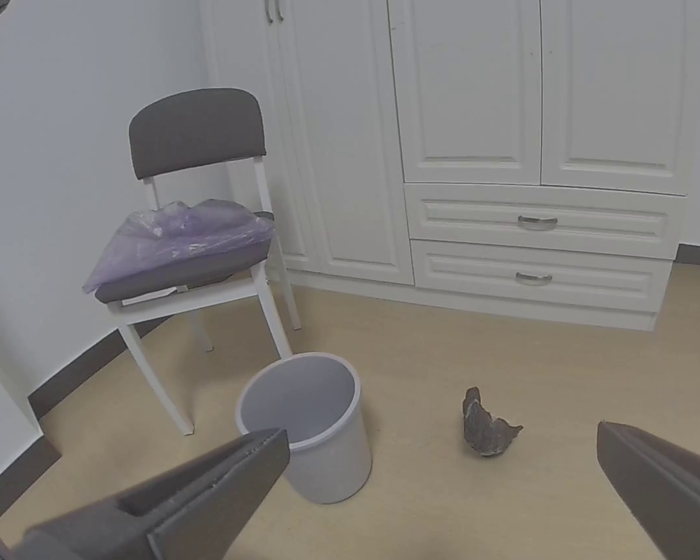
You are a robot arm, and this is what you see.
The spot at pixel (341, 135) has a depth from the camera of 1.017 m.
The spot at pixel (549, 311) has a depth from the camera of 0.924 m.
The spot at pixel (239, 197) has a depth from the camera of 1.416 m.
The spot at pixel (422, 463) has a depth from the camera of 0.661 m.
